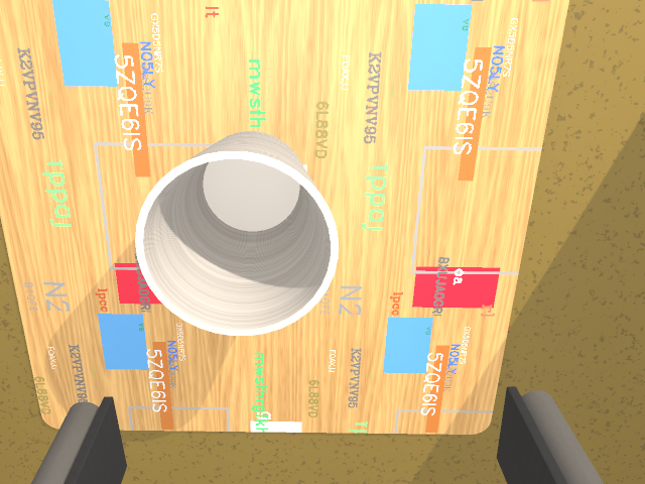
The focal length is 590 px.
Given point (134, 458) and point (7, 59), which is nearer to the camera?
point (7, 59)

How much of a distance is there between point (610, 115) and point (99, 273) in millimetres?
270

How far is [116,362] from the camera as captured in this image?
0.33 m

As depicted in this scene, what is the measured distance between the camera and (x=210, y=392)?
1.127 ft

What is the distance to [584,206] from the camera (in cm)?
30.7

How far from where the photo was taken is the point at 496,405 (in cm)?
35.8

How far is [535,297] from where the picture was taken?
0.33m

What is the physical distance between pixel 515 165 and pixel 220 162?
0.14 m

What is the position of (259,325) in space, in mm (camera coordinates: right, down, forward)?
(-26, 34, 237)

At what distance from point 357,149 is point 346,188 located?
2.0 cm

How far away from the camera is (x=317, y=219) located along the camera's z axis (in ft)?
0.80

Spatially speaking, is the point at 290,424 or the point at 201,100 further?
the point at 290,424

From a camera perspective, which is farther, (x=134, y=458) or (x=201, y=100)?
(x=134, y=458)

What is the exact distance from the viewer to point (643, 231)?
1.030ft

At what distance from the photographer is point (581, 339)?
34.0 cm

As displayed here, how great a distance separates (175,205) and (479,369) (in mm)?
201

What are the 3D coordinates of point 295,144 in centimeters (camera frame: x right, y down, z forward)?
(-1.3, -4.7, 28.5)
